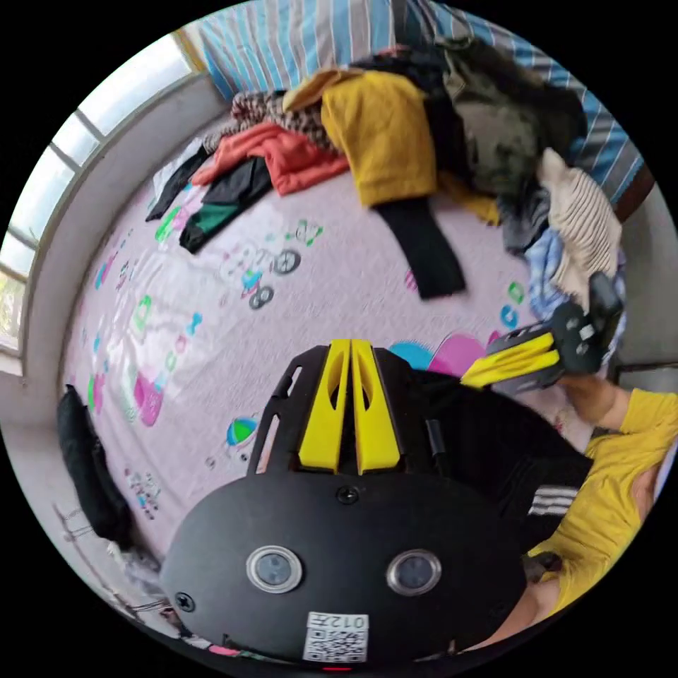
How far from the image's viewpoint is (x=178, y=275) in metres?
0.310

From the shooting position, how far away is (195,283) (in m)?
0.300

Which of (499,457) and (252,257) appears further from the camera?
(252,257)

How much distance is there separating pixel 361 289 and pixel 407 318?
0.076m

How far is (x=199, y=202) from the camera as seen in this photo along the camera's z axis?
33.8 centimetres

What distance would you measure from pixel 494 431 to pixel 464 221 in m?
0.354

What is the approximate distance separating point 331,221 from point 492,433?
0.407 m

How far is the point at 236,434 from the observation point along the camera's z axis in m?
0.245

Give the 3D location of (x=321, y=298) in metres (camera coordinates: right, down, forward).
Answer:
(-0.031, -0.066, 0.274)

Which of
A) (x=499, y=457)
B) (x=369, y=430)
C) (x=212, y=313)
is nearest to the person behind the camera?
(x=369, y=430)

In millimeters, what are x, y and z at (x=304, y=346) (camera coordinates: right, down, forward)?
(-54, 1, 263)

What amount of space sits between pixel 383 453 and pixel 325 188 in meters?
0.426

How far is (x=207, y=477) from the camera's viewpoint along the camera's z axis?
23.1cm

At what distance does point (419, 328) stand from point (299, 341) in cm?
16.3

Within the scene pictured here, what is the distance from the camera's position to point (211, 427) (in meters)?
0.249

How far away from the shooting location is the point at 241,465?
0.235 meters

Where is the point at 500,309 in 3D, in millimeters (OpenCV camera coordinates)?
(248, -56, 253)

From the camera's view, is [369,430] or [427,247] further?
[427,247]

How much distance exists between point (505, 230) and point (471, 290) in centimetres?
17.0

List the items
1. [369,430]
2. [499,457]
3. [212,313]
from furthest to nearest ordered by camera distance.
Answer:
[212,313] > [499,457] > [369,430]

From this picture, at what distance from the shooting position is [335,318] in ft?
0.875

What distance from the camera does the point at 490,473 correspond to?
0.195 m
